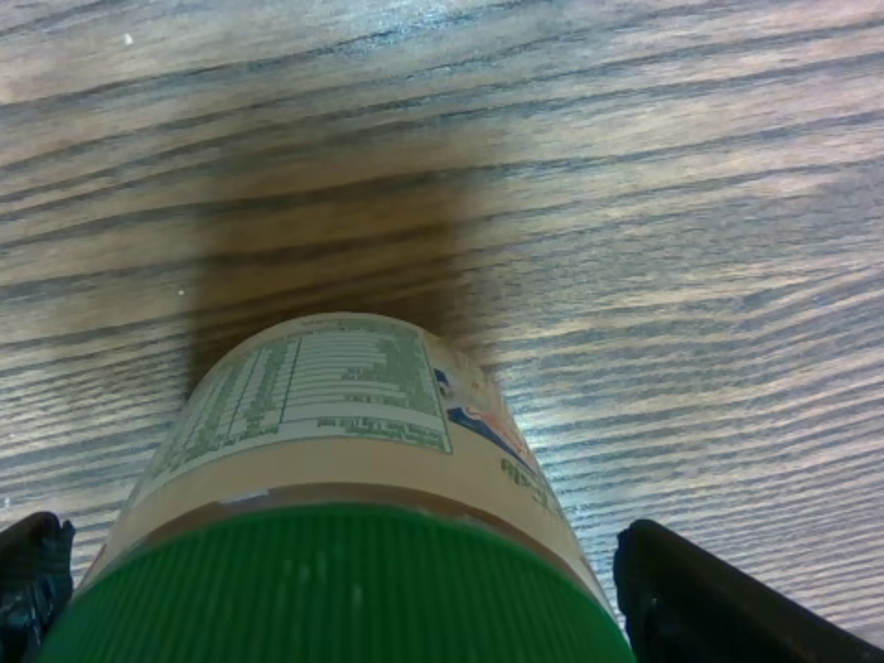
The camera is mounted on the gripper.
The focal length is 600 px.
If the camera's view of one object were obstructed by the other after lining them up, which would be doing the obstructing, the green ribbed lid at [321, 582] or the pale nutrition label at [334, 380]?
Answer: the green ribbed lid
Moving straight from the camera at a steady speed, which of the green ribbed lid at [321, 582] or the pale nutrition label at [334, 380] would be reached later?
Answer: the pale nutrition label
